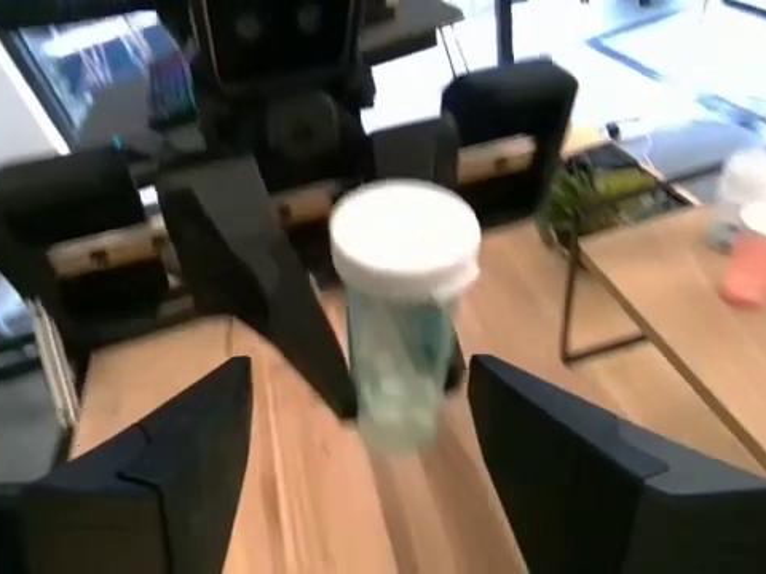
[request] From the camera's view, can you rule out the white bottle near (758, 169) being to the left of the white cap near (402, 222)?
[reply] yes
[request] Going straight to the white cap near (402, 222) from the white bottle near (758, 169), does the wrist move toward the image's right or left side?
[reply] left
